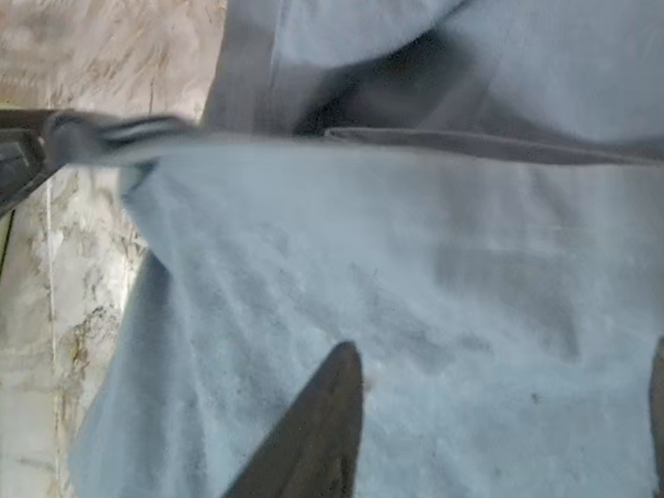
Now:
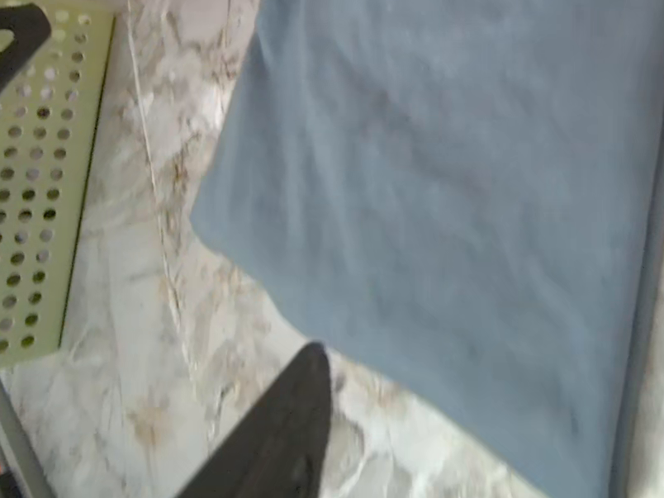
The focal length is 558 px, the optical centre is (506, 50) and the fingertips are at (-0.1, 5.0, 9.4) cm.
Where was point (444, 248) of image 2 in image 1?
out of view
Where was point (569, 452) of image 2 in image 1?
out of view
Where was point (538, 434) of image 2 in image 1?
out of view
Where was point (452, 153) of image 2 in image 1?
out of view
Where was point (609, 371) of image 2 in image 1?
out of view
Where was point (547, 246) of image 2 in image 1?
out of view
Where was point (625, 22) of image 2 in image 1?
[597, 446]
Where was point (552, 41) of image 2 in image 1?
[498, 431]
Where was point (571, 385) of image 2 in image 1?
out of view
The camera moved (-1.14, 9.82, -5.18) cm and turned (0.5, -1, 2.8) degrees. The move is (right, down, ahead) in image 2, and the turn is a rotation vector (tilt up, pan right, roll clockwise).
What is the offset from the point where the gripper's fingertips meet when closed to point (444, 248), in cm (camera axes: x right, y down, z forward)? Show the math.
In image 1: out of view, so can't triangulate
Estimated depth ≈ 20.8 cm
Right of the camera ≈ -2.3 cm
Down from the camera ≈ 6.9 cm
Offset = (right, down, depth) - fingertips = (-2.3, 6.9, 20.8) - (-0.1, 5.0, 9.4) = (-2.2, 1.9, 11.4) cm
If I closed now, would that point be between the fingertips? no
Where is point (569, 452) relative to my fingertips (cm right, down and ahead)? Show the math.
In image 1: out of view, so can't triangulate
Estimated depth ≈ 17.3 cm
Right of the camera ≈ 2.0 cm
Down from the camera ≈ 11.7 cm
Offset = (right, down, depth) - fingertips = (2.0, 11.7, 17.3) - (-0.1, 5.0, 9.4) = (2.1, 6.7, 7.9) cm
If I closed now, would that point be between the fingertips? no
